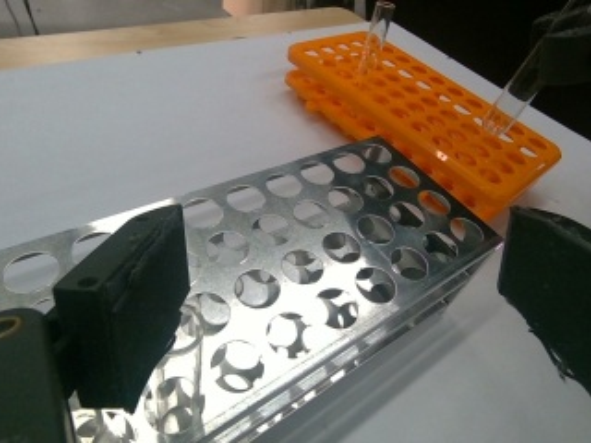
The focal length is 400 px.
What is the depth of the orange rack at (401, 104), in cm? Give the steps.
Actual size ≈ 24.4 cm
Opposite edges: (296, 44), (527, 186)
Size in the image = sqrt((527 - 296)^2 + (186 - 44)^2) = 271 px
Distance from the camera = focal length * actual size / size in the image = 400 * 24.4 / 271 = 36.0 cm
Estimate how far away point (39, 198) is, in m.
0.26
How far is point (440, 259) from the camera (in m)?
0.20
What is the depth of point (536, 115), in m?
0.50
